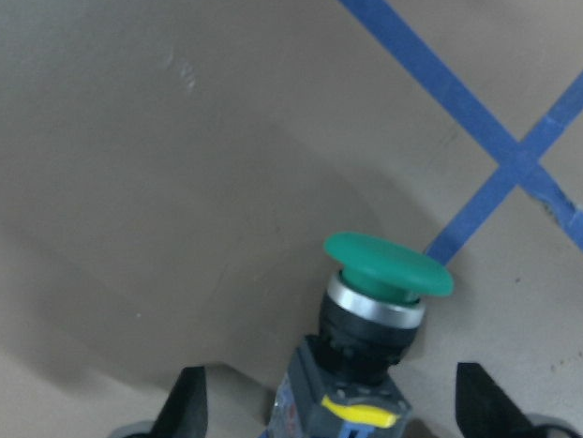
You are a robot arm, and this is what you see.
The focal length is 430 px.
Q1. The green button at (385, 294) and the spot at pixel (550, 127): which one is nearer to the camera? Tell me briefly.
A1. Going with the green button at (385, 294).

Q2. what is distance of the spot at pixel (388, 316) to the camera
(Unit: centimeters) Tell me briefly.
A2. 12.1 centimetres or so.

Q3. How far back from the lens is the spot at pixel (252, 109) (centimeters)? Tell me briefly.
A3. Close to 13.4 centimetres.

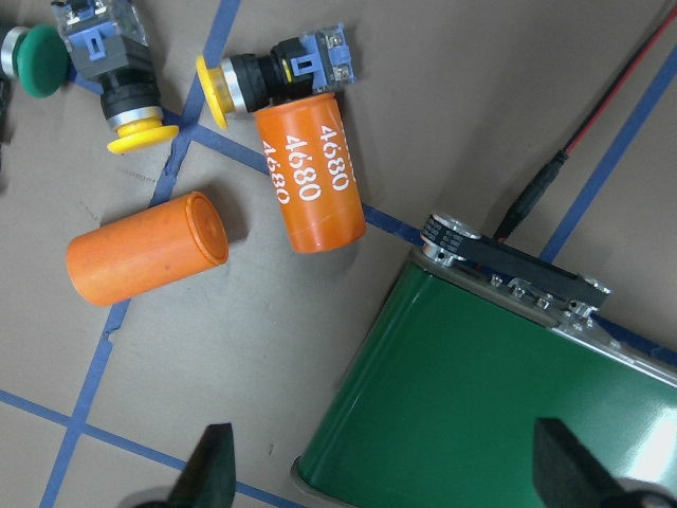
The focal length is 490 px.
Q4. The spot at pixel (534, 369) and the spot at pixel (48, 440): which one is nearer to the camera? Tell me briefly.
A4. Going with the spot at pixel (534, 369).

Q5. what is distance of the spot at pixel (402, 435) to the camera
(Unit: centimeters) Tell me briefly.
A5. 27.5 centimetres or so.

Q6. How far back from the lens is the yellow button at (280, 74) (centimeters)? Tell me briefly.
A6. Close to 25.2 centimetres.

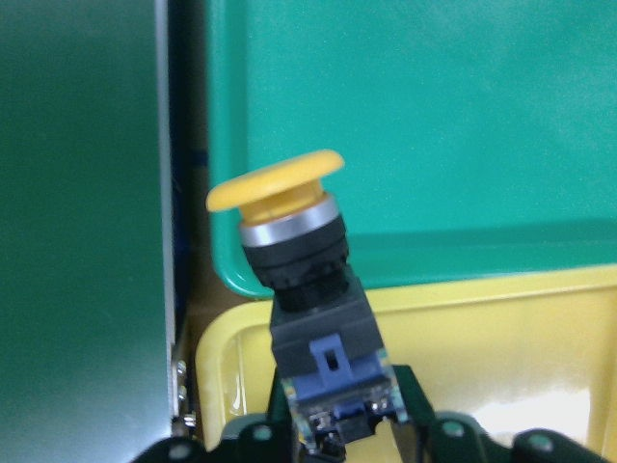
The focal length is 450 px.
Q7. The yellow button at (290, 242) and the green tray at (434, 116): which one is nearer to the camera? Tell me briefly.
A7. Going with the yellow button.

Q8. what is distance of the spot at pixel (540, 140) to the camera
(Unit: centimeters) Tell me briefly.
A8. 29.0 centimetres or so.

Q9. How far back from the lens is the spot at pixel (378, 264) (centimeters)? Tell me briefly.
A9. Close to 28.1 centimetres.

